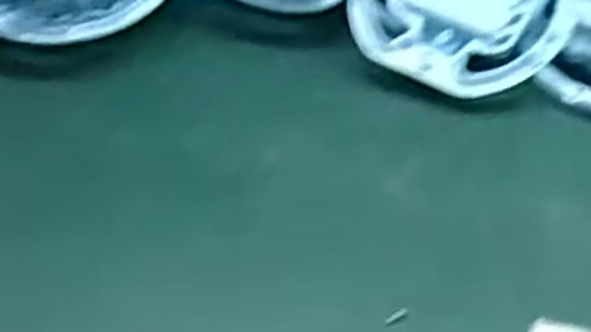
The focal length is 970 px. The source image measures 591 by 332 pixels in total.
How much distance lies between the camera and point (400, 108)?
44.3 centimetres

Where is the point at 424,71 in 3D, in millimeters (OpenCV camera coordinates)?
(61, -44, 449)

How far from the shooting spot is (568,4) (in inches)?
17.58

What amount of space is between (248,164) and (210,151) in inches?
0.76

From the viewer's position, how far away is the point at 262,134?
436mm

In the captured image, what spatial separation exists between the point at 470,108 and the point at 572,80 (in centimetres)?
4.9

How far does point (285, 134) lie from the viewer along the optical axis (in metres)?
0.43

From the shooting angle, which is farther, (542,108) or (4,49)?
(4,49)

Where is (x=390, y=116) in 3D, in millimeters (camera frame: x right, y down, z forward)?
(44, -23, 441)

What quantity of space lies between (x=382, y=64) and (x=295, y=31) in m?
0.05

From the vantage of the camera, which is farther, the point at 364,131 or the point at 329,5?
the point at 329,5

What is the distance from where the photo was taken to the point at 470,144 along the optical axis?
0.43 metres

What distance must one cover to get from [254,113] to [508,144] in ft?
0.38

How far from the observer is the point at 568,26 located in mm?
440

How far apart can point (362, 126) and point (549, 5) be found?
10.8cm

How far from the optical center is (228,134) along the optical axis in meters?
0.44

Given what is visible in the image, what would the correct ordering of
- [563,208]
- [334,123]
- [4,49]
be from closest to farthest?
[563,208]
[334,123]
[4,49]

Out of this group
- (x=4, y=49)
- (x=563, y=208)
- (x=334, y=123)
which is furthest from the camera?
(x=4, y=49)

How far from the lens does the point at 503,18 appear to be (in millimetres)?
454

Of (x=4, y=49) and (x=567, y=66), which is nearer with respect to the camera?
(x=567, y=66)

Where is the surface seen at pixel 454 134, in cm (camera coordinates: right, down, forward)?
(7.2, -1.4, 43.4)

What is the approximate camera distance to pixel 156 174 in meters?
0.43

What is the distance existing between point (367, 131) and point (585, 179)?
97 millimetres
